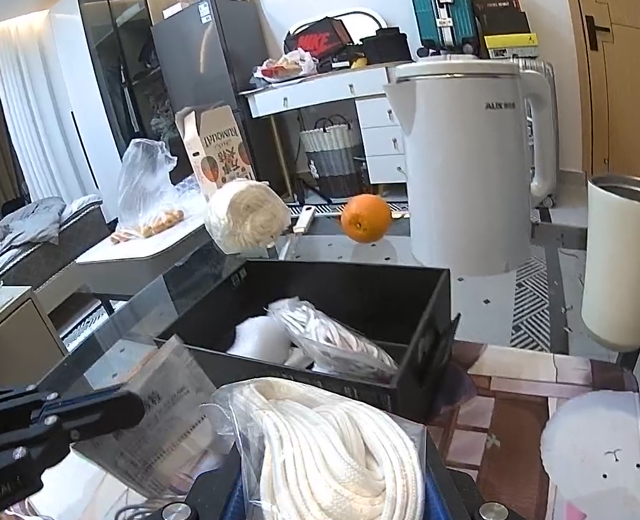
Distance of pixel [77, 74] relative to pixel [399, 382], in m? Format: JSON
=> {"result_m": 3.623}
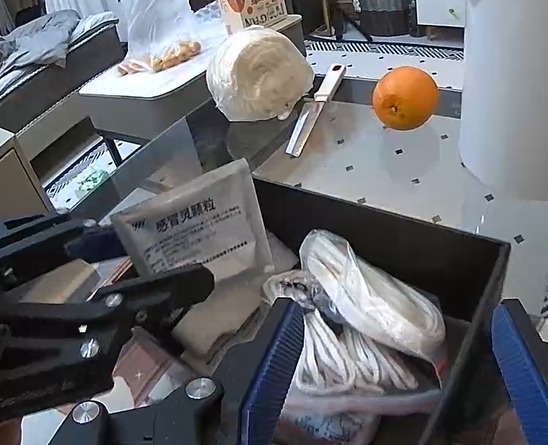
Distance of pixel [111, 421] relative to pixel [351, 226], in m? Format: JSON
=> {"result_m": 0.170}
